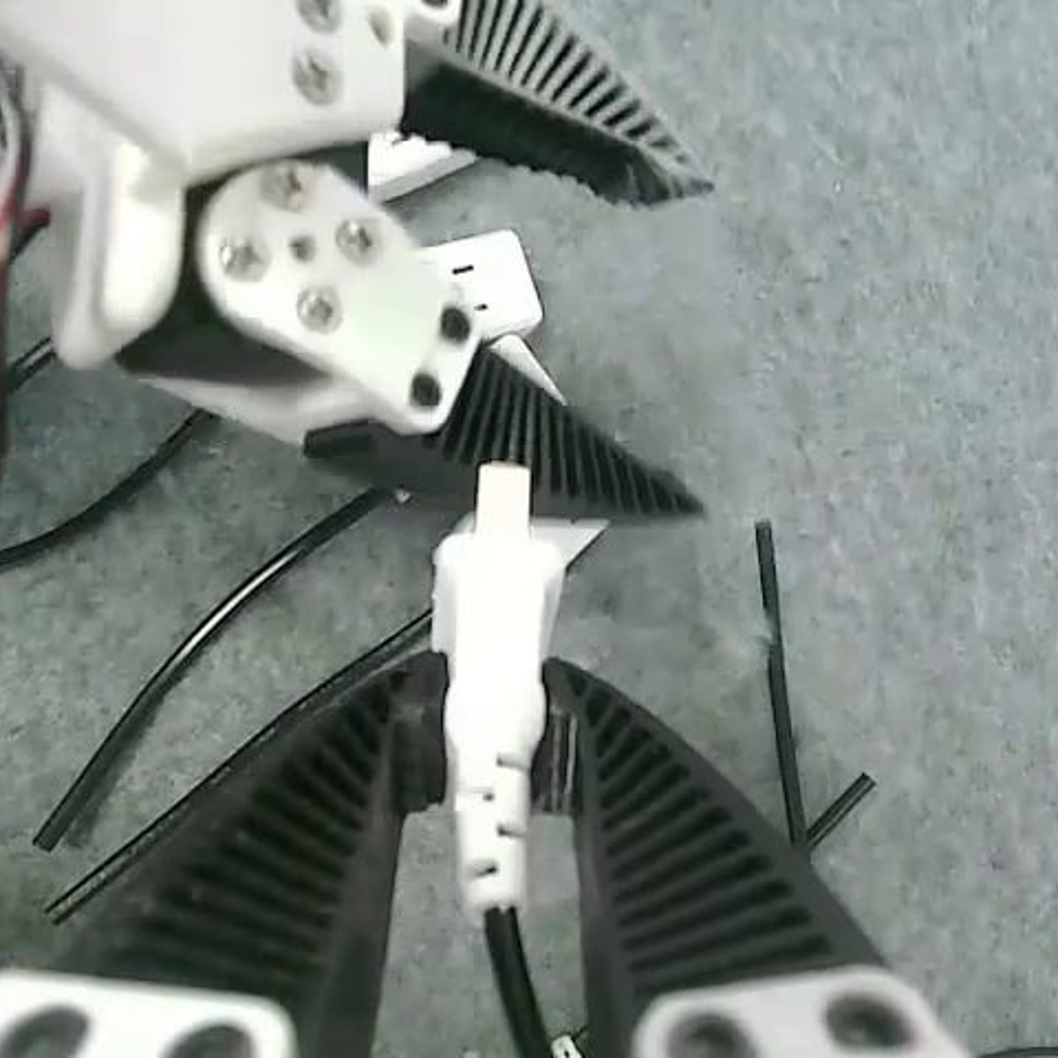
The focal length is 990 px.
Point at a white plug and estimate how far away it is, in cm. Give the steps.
Pixel: (488, 265)
Edge pixels: (468, 238), (501, 336)
Apparent size = √((501 − 468)² + (336 − 238)²) = 103 px
Actual size ≈ 3.2 cm
Distance from the camera = focal length × actual size / apparent size = 990 × 3.2 / 103 = 30.8 cm
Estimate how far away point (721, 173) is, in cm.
33.7
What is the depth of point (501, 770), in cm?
12.1
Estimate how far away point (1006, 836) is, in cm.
35.1
